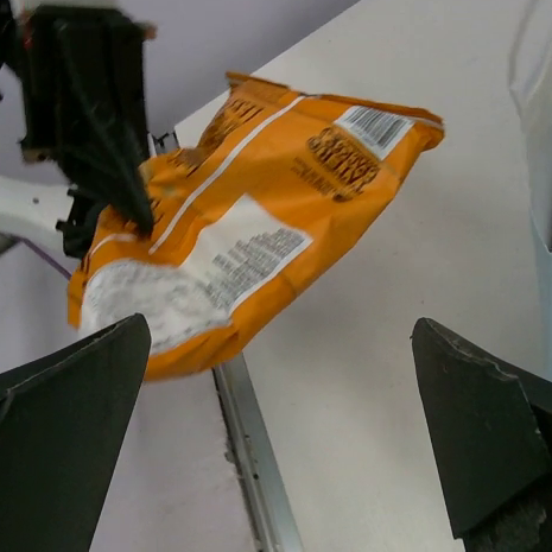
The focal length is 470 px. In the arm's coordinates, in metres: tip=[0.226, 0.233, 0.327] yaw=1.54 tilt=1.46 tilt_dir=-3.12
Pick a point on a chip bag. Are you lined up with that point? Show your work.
Chip bag: pixel (291, 171)
Where the gripper would land if lowered vertically: (435, 473)
Error right in the image ≈ -0.028 m
Error up in the image ≈ 0.137 m
Image right, in the arm's axes = (cos(yaw), sin(yaw)) = (cos(1.54), sin(1.54)) = (0.031, 1.000)
Image up, in the arm's axes = (-sin(yaw), cos(yaw)) = (-1.000, 0.031)
Move = error right × image right + error up × image up = -0.028 × (0.031, 1.000) + 0.137 × (-1.000, 0.031) = (-0.138, -0.024) m
Goal = tip + move = (0.226, 0.233) + (-0.138, -0.024) = (0.088, 0.209) m
Length of the move = √((-0.138)² + (-0.024)²) = 0.140 m
Lined up (within 0.02 m)? 0.140 ≥ 0.02, so no
